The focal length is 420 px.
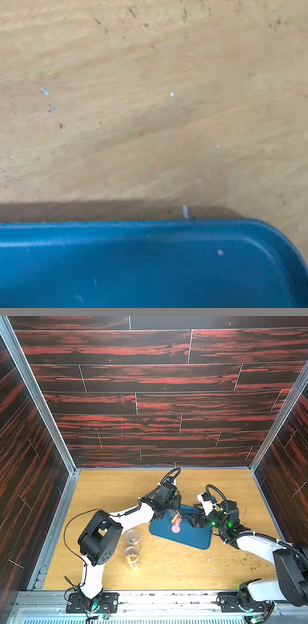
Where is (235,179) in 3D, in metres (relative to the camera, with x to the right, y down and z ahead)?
(0.046, 0.014, 0.310)

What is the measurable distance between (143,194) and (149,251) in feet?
0.100

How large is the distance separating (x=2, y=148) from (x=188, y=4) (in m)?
0.193

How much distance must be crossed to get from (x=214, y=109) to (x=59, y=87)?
11.3 centimetres

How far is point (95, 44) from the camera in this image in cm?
28.4

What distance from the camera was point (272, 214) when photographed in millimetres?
318

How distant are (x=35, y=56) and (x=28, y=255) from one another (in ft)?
0.371

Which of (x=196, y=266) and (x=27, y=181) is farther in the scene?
(x=196, y=266)

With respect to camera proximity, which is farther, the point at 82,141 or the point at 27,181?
the point at 82,141

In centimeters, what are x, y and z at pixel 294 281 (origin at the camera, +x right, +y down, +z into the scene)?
(7.2, 6.6, 29.5)

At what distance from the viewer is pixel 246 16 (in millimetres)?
377

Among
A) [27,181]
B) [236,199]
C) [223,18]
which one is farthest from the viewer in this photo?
[223,18]

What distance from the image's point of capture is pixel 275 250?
0.976ft

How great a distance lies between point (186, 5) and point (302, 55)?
0.342ft

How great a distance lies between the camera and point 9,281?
0.204m

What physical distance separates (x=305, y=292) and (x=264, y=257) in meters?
0.024

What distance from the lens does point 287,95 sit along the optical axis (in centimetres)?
36.8

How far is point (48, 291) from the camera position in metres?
0.215

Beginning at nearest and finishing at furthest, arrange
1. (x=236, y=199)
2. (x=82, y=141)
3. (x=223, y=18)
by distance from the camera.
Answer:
(x=82, y=141) → (x=236, y=199) → (x=223, y=18)

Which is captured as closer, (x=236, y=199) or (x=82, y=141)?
(x=82, y=141)

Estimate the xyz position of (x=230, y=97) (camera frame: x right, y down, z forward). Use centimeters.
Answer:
(4.8, -3.9, 33.4)

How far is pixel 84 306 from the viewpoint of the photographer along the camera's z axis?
22.4 centimetres

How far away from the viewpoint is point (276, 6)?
40.3cm
